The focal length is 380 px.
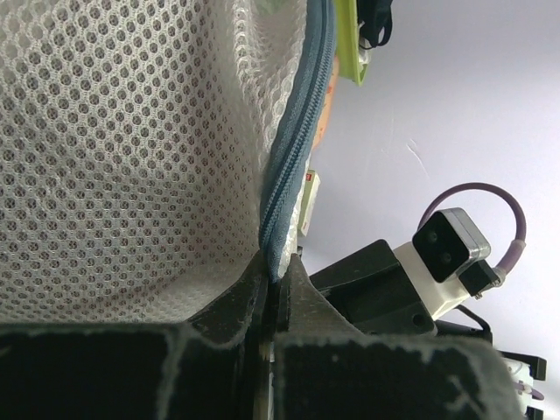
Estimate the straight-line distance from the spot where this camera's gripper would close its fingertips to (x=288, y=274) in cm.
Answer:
3.8

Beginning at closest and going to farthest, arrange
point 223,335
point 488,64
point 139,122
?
1. point 223,335
2. point 139,122
3. point 488,64

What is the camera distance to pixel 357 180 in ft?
2.624

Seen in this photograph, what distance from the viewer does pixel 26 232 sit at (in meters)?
0.134

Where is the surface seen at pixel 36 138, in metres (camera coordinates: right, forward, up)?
(-0.079, 0.125, 0.023)

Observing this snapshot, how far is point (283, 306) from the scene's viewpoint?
0.089 metres

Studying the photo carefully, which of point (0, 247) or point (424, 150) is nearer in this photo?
point (0, 247)

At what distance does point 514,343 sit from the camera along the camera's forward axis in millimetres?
733

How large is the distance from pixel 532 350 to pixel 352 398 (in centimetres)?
89.6

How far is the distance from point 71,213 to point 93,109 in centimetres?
3.8

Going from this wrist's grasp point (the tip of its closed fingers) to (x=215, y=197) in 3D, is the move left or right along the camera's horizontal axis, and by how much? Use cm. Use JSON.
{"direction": "left", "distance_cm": 2.7}

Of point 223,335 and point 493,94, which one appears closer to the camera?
point 223,335

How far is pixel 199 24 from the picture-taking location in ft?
0.446

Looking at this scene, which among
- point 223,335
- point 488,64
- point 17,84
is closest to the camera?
point 223,335

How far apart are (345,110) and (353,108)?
0.019m

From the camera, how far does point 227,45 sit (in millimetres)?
136

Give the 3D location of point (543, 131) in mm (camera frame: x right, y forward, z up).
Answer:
(503, 692, 149)

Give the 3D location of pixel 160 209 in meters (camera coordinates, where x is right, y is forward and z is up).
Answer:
(-0.047, 0.152, 0.000)

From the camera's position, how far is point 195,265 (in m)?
0.165

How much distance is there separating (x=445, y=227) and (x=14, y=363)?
0.270 m

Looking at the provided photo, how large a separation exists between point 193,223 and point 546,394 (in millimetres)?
886

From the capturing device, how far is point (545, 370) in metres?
0.474

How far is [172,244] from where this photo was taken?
159 millimetres

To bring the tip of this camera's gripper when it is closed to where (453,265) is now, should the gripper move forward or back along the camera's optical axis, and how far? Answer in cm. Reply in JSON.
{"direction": "forward", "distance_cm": 10.9}

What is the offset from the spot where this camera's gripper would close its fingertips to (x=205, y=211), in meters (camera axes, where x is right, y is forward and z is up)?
(-0.031, 0.009, 0.018)

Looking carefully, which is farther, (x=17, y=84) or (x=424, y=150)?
(x=424, y=150)

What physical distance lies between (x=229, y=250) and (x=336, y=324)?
0.092 metres
